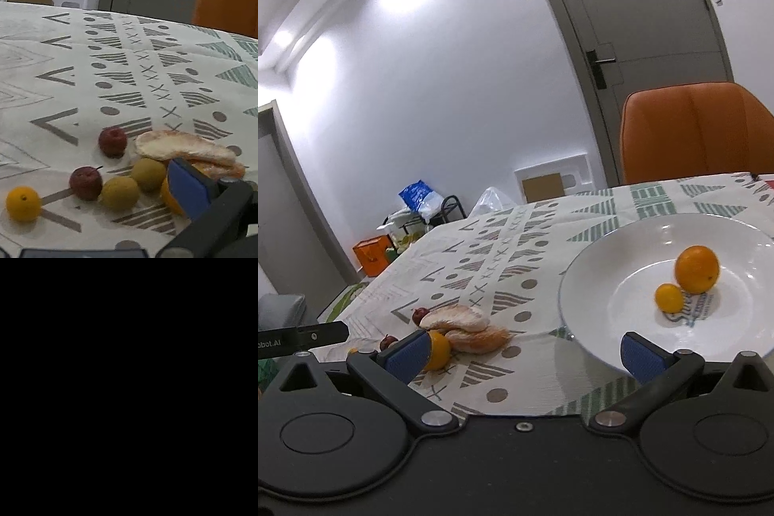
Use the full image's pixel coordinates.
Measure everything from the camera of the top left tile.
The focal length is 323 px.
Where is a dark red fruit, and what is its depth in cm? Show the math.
Position in the image: (85, 182)
Edge pixels: (68, 184), (102, 184)
Size in pixels = 102 - 68 = 34 px
Physical size ≈ 2.5 cm
Depth = focal length · physical size / size in pixels = 323 · 2.5 / 34 = 23.8 cm
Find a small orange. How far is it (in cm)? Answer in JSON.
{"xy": [23, 204], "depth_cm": 19.8}
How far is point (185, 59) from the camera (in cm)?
42.8
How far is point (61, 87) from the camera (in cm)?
33.8
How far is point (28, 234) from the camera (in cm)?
19.7
